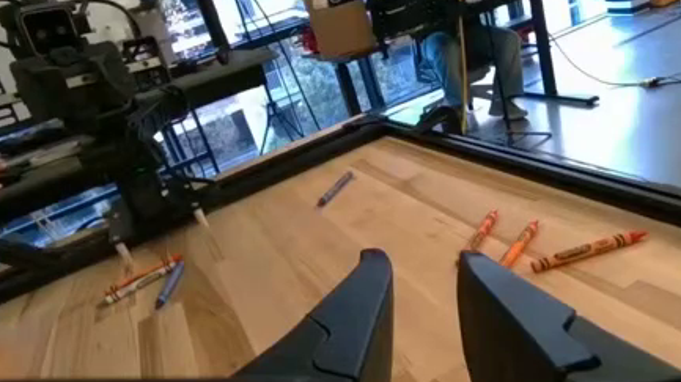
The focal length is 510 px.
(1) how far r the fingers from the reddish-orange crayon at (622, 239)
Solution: 33.6cm from the fingertips.
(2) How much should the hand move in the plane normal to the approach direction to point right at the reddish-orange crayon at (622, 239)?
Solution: Move the gripper 17.5cm to the right and 12.4cm down.
